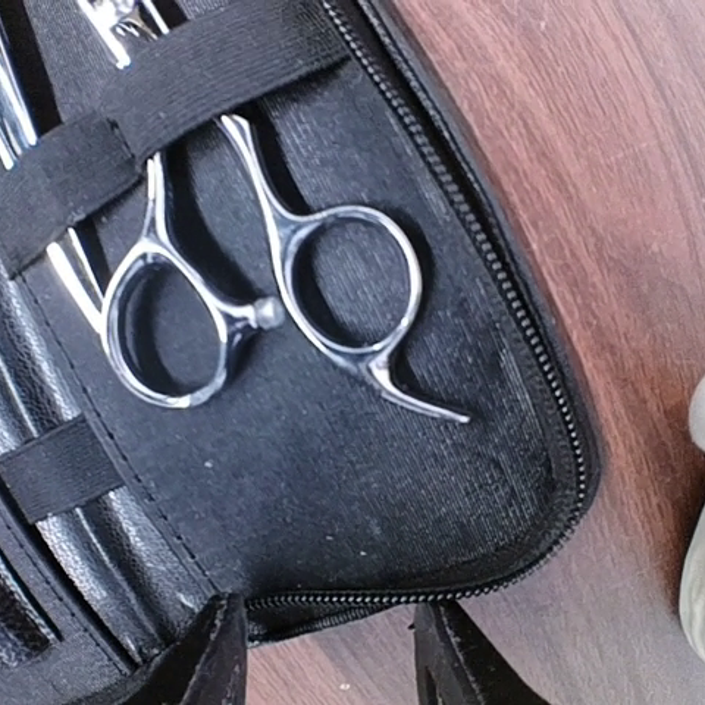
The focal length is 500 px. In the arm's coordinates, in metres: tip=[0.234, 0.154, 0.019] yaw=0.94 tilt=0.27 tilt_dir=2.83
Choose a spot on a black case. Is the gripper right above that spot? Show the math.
Black case: at (319, 503)
Where the gripper would land: (330, 612)
Offset right in the picture ≈ -0.002 m
Offset up in the picture ≈ 0.025 m
Picture right, in the arm's axes = (cos(yaw), sin(yaw)) = (cos(0.94), sin(0.94)) = (0.590, 0.808)
Picture up, in the arm's axes = (-sin(yaw), cos(yaw)) = (-0.808, 0.590)
Move = offset right * picture right + offset up * picture up = -0.002 * (0.590, 0.808) + 0.025 * (-0.808, 0.590) = (-0.021, 0.013) m
Goal = tip + move = (0.234, 0.154) + (-0.021, 0.013) = (0.213, 0.167) m
Length of the move = sqrt((-0.021)^2 + 0.013^2) = 0.025 m
Lined up (within 0.02 m)? 0.025 >= 0.02, so no
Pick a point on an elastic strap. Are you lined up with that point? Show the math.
Elastic strap: at (247, 50)
Where the gripper would land: (330, 612)
Offset right in the picture ≈ -0.011 m
Offset up in the picture ≈ 0.105 m
Picture right, in the arm's axes = (cos(yaw), sin(yaw)) = (cos(0.94), sin(0.94)) = (0.590, 0.808)
Picture up, in the arm's axes = (-sin(yaw), cos(yaw)) = (-0.808, 0.590)
Move = offset right * picture right + offset up * picture up = -0.011 * (0.590, 0.808) + 0.105 * (-0.808, 0.590) = (-0.091, 0.053) m
Goal = tip + move = (0.234, 0.154) + (-0.091, 0.053) = (0.143, 0.207) m
Length of the move = sqrt((-0.091)^2 + 0.053^2) = 0.105 m
Lined up (within 0.02 m)? 0.105 >= 0.02, so no
